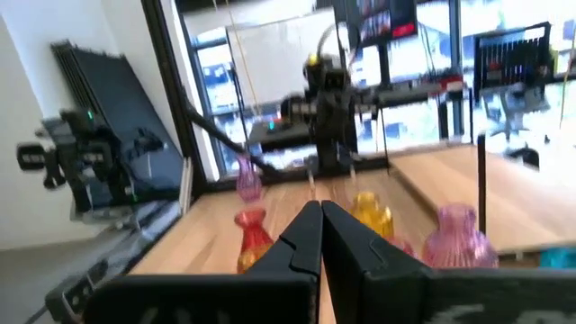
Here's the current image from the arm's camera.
[request] Could you tell me the side and height adjustment to line the gripper up with the red vase near <255, 244>?
[reply] Left 0.048 meters / down 0.116 meters.
[request] How far in front of the end effector tip, along its axis, is the red vase near <255, 244>?
[reply] 0.138 meters.
